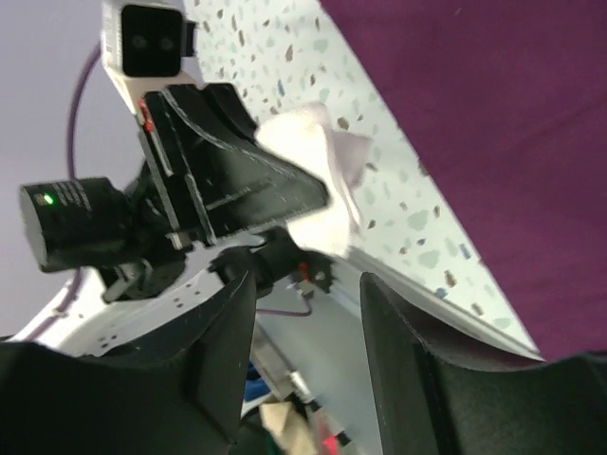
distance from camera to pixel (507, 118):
26.5 cm.
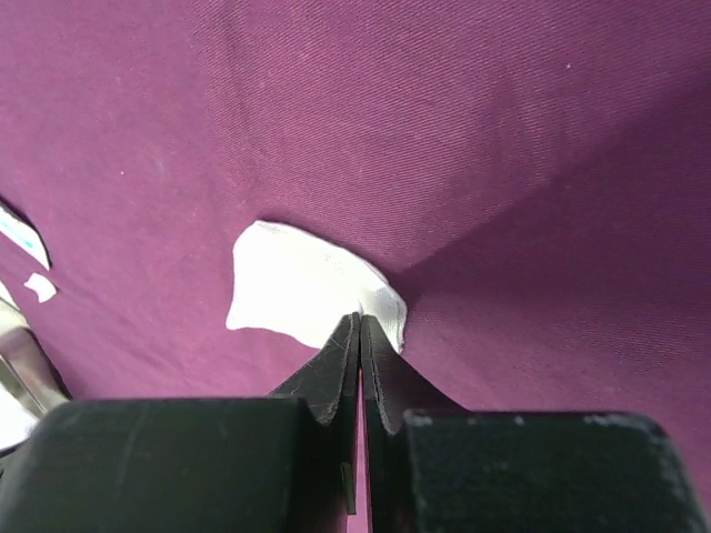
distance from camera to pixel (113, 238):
25.5 cm.
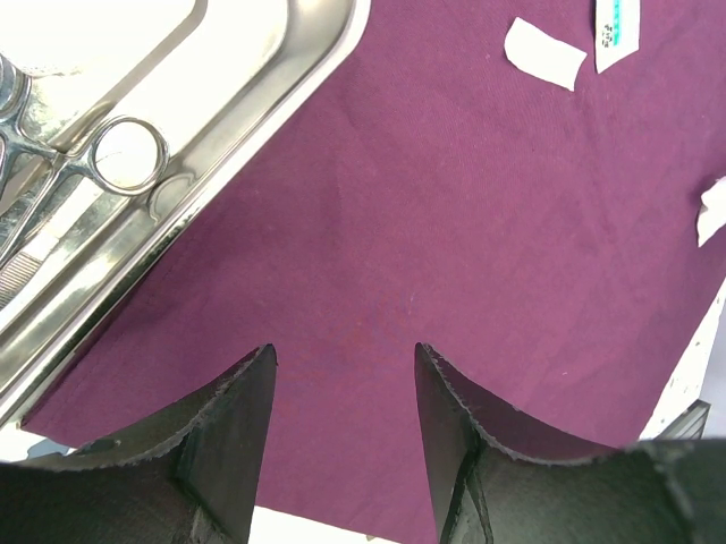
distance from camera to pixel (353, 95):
19.6 cm.
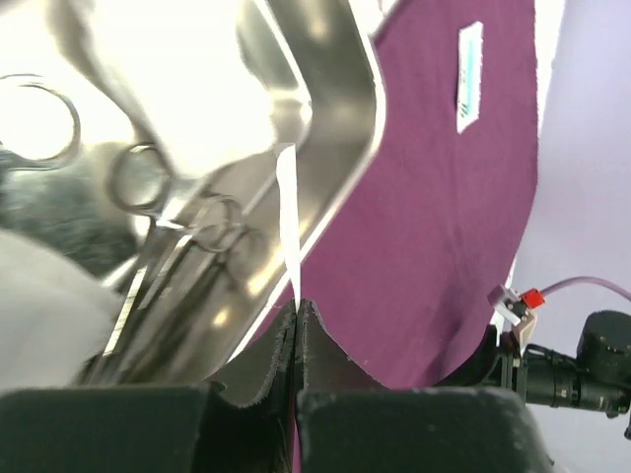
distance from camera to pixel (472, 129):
41.7 cm.
